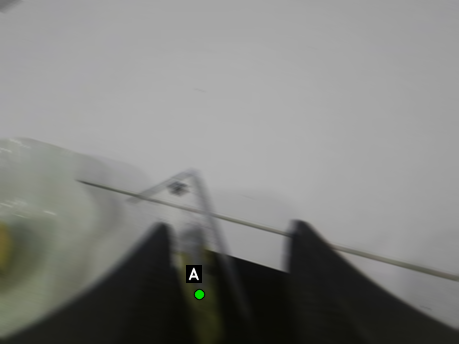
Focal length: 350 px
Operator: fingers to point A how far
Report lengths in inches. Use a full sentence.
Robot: From the fingertips, the distance to point A comes to 2.7 inches.
